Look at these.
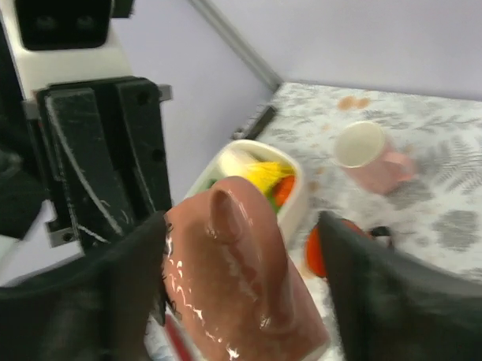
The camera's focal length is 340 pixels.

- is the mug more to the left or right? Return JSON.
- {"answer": "right"}
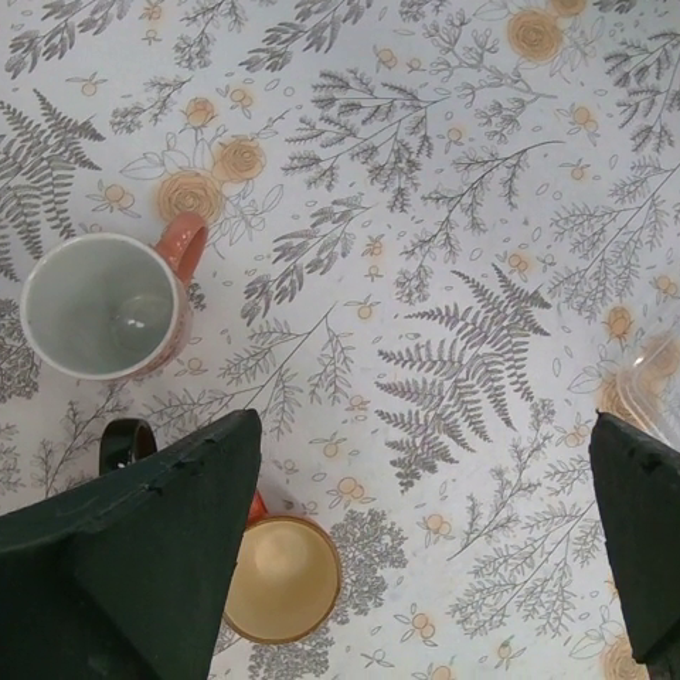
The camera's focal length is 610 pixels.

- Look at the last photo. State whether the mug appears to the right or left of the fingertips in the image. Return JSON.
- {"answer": "left"}
